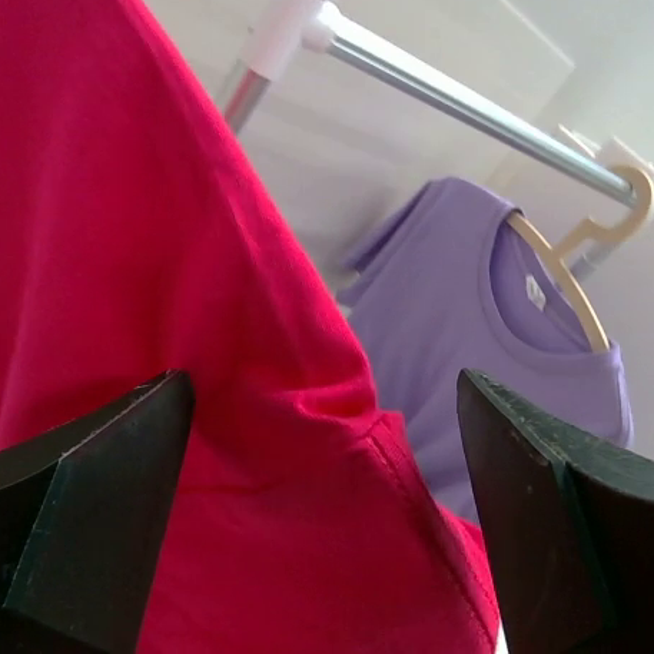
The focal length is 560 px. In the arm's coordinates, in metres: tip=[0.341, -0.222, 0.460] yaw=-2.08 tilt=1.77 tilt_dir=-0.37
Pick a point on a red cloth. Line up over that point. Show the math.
Red cloth: at (86, 239)
Going straight down, the gripper lands at: (321, 379)
Offset right in the image ≈ -0.068 m
Offset up in the image ≈ 0.018 m
Image right, in the arm's axes = (cos(yaw), sin(yaw)) = (cos(-2.08), sin(-2.08)) = (-0.487, -0.873)
Image up, in the arm's axes = (-sin(yaw), cos(yaw)) = (0.873, -0.487)
Move = offset right × image right + offset up × image up = -0.068 × (-0.487, -0.873) + 0.018 × (0.873, -0.487) = (0.049, 0.051) m
Target = tip + move = (0.341, -0.222) + (0.049, 0.051) = (0.390, -0.171) m
Distance to move = √(0.049² + 0.051²) = 0.071 m
Lined up before the move (within 0.02 m)? 0.071 ≥ 0.02, so no
